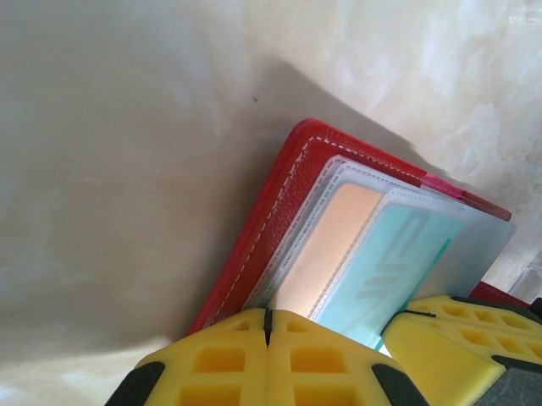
> Where along the depth axis is the teal card at 398,262, counting from the camera? In cm, please.
Estimated at 11.5 centimeters.
> Estimate depth: the beige card at 334,245. In cm, please.
Depth: 9.2 centimeters.
> Give the depth of the spot at 207,230 relative to the camera. In cm, please.
It's about 8.0 centimeters away.
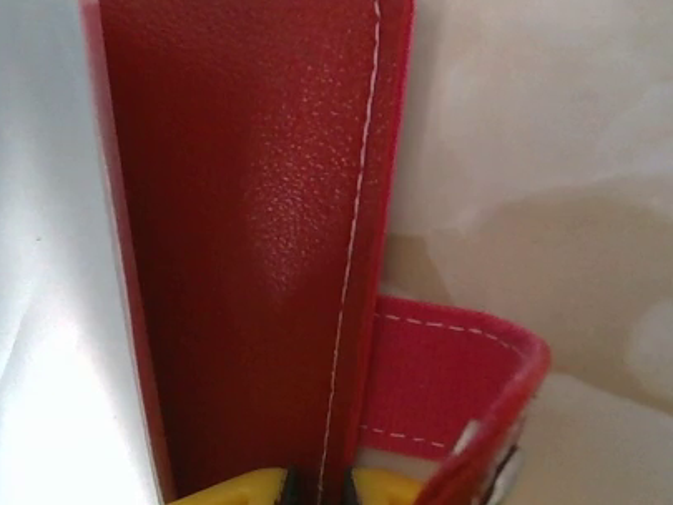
> Where along the depth axis is the card holder at 251,180, counting from the camera? In cm, please.
Estimated at 8.8 centimeters.
> Estimate depth: the spot at 27,117. In cm, please.
Depth: 8.3 centimeters.
> Give the depth of the spot at 534,474 relative to the camera. In cm, please.
It's about 8.6 centimeters away.
